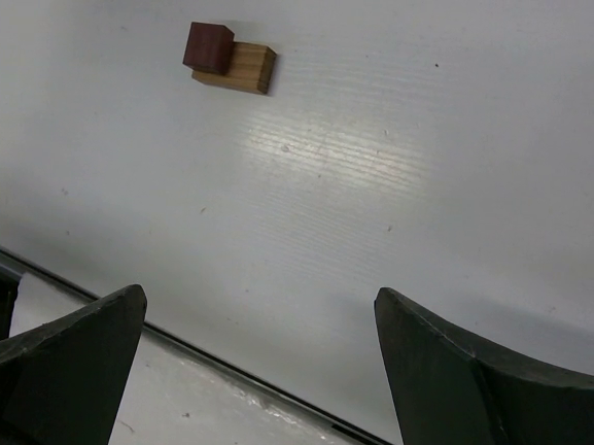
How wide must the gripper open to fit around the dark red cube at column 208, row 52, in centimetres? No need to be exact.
3 centimetres
